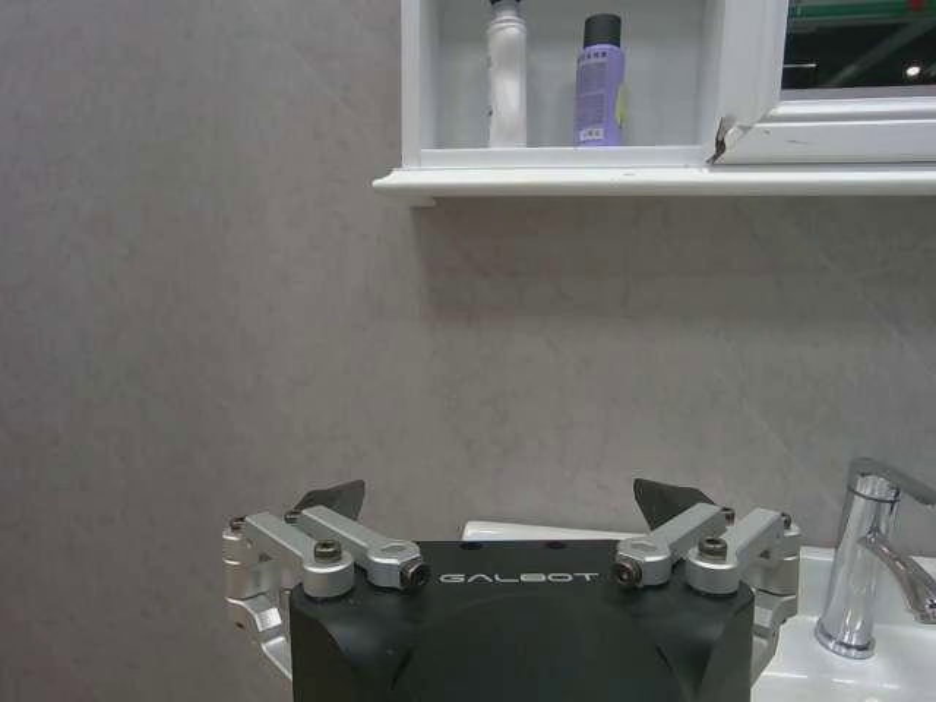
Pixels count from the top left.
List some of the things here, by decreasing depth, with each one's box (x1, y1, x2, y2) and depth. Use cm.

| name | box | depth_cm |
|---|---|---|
| chrome faucet | [816, 458, 936, 660] | 55.2 |
| white bottle | [487, 0, 526, 148] | 52.6 |
| purple bottle | [573, 15, 624, 146] | 52.0 |
| white wall cabinet | [374, 0, 936, 200] | 49.4 |

